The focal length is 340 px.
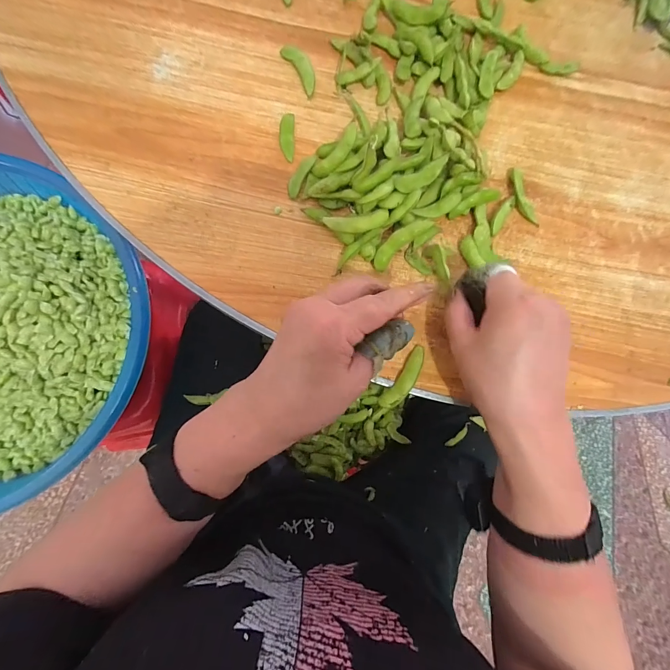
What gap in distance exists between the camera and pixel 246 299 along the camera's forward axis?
0.284 m

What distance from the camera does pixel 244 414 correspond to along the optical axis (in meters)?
0.215

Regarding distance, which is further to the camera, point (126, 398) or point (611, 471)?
point (611, 471)

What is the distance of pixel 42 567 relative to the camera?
0.218 m

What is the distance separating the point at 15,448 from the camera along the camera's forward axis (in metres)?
0.407

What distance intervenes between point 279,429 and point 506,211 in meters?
0.273

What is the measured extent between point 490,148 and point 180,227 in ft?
0.974

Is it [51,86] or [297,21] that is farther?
[297,21]

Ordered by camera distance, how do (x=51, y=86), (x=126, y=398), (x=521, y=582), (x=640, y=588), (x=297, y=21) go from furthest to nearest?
(x=640, y=588) → (x=126, y=398) → (x=297, y=21) → (x=51, y=86) → (x=521, y=582)

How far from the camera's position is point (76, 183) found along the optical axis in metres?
0.282

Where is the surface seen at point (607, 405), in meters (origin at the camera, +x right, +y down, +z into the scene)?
(0.238, 0.062, 0.298)

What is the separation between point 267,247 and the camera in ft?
0.961

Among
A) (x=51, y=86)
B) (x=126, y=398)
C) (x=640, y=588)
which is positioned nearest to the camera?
(x=51, y=86)

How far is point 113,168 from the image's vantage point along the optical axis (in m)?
0.287

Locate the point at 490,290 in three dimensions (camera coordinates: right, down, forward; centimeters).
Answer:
(11.0, -3.1, 24.0)

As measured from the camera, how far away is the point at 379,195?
280 mm

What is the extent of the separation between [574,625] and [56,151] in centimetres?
53.2

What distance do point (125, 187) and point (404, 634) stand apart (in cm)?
38.9

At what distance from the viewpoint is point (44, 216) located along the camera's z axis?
1.381ft

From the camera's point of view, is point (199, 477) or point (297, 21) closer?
point (199, 477)

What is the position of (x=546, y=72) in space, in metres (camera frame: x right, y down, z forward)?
(0.210, -0.261, 0.338)

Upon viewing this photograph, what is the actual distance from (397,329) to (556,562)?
195 millimetres
